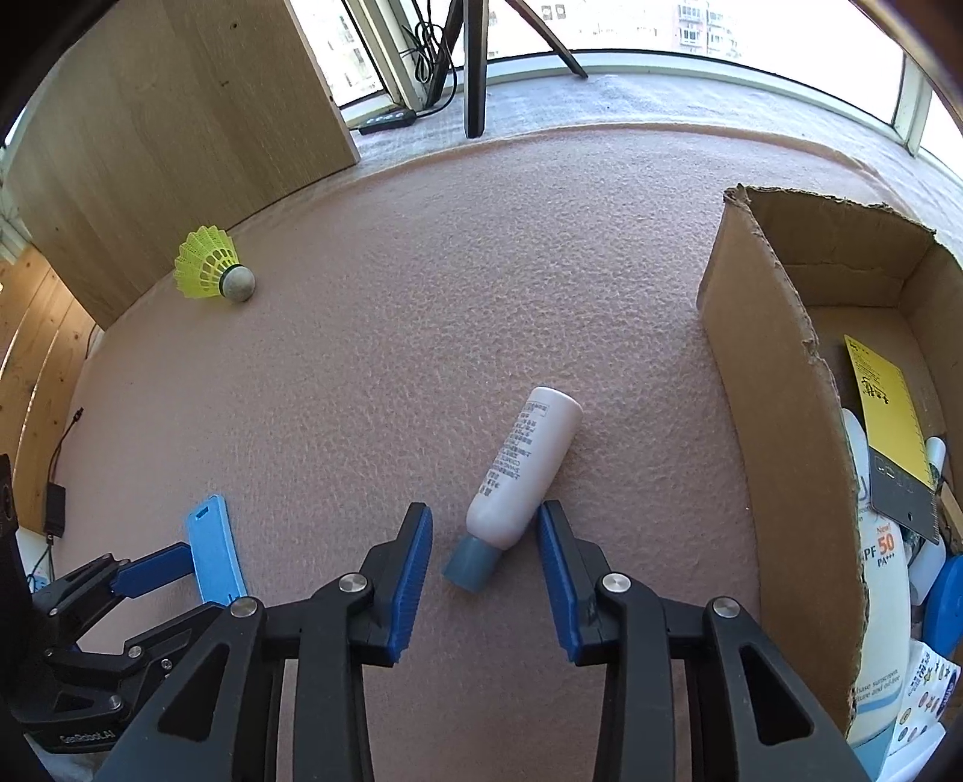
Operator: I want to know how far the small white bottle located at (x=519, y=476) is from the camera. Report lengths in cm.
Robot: 11.3 cm.
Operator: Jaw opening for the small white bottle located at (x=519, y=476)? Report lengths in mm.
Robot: 19 mm.
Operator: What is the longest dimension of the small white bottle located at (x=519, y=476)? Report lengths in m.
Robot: 0.071 m.
